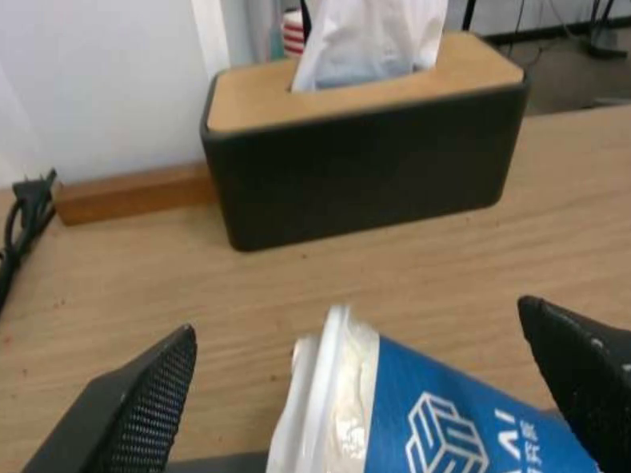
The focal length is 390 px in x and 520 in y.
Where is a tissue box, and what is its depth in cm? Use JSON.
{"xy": [363, 149], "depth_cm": 29.5}
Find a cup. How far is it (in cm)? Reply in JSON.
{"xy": [450, 462], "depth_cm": 13.7}
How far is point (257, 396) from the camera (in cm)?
25.1
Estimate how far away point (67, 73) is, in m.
0.325
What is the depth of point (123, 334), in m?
0.293
